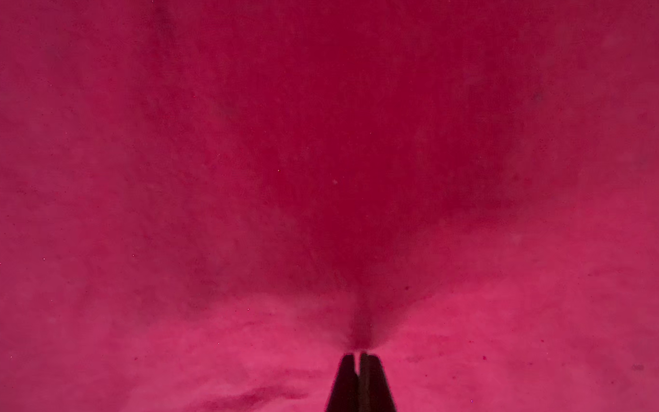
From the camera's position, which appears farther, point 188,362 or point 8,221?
point 188,362

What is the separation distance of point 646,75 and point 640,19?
0.01 metres

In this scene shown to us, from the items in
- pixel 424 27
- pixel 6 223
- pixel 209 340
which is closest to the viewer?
pixel 424 27

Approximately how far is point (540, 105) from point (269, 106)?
64mm

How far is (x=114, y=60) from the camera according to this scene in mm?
68

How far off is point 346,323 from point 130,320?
2.45 inches

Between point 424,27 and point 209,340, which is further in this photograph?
point 209,340

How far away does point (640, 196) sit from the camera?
83 millimetres

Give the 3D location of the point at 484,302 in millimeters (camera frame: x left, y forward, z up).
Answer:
(-50, 101, -29)

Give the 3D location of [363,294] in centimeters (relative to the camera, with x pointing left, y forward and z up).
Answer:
(-1.1, 9.8, -2.5)

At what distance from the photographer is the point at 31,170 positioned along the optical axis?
0.258 ft

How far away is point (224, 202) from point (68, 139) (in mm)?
33

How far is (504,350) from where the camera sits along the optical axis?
11.2cm

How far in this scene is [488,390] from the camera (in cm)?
12.3

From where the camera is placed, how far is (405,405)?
0.12 metres

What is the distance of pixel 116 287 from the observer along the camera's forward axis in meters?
0.10

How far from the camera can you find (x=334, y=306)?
0.10m

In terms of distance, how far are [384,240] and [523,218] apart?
1.56 inches

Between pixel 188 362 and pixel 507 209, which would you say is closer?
pixel 507 209

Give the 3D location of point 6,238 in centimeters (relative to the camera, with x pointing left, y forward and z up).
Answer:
(7.7, 8.7, -0.7)

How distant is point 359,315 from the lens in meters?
0.10

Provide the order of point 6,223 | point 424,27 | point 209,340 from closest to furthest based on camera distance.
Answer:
point 424,27, point 6,223, point 209,340
